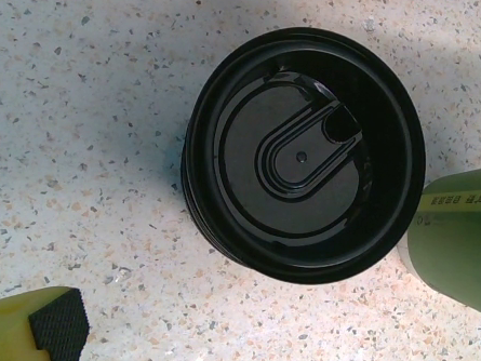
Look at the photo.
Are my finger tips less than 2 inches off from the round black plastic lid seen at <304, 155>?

no

